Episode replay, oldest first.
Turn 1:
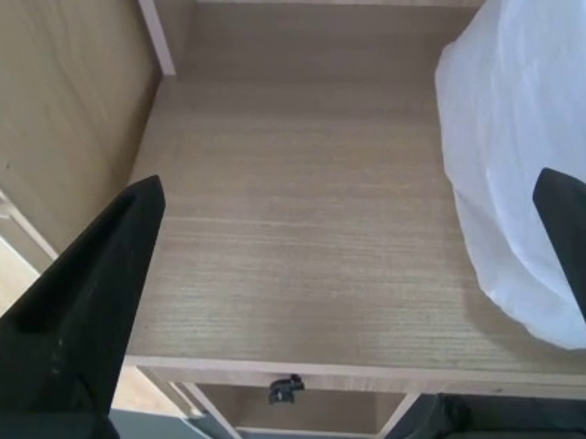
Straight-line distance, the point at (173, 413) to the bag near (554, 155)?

About 859 millimeters apart.

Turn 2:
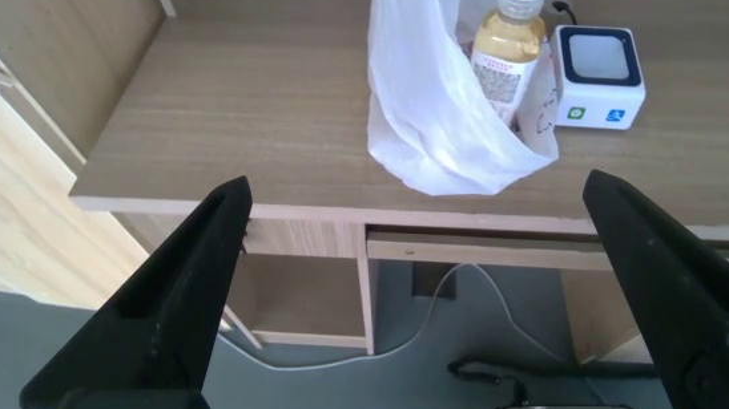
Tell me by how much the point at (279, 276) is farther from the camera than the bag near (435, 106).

by 637 millimeters

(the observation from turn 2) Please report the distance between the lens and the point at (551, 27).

That's 610 millimeters.

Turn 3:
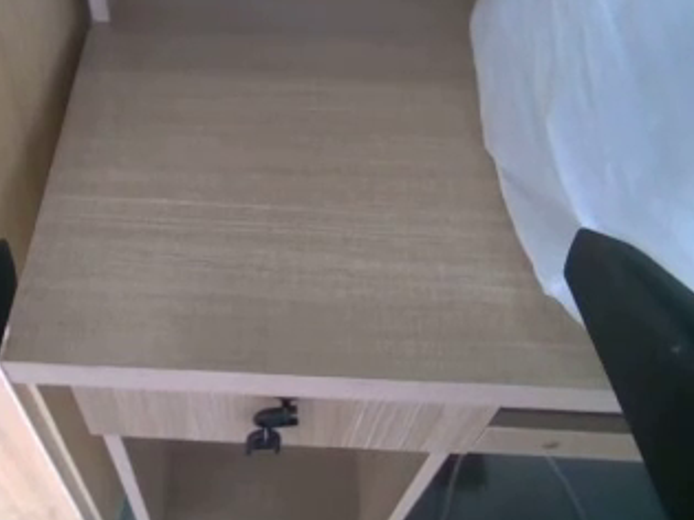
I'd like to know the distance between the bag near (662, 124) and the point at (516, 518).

Best guess: 819 millimeters.

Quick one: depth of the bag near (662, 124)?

Looks like 412 millimeters.

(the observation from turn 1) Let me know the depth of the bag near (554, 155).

Somewhere near 332 millimeters.

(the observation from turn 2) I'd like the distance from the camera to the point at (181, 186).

I'd say 463 millimeters.

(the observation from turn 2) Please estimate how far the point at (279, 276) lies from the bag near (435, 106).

roughly 733 millimeters

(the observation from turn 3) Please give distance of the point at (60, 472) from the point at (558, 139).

576 millimeters

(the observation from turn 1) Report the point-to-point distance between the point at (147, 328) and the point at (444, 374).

It's about 232 millimeters.

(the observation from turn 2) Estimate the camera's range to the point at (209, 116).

The camera is 522 millimeters from the point at (209, 116).

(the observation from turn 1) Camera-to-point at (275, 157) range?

About 481 millimeters from the camera.

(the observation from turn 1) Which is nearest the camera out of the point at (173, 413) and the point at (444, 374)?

It looks like the point at (444, 374) is nearer.

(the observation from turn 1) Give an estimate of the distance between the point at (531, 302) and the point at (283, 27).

423 millimeters or so.

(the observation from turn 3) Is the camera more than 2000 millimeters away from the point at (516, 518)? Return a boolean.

false

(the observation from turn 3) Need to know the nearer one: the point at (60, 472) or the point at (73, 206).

The point at (73, 206) is closer.

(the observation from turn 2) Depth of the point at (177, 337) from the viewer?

Roughly 85 millimeters from the viewpoint.

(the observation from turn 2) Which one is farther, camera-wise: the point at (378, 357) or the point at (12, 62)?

The point at (378, 357).

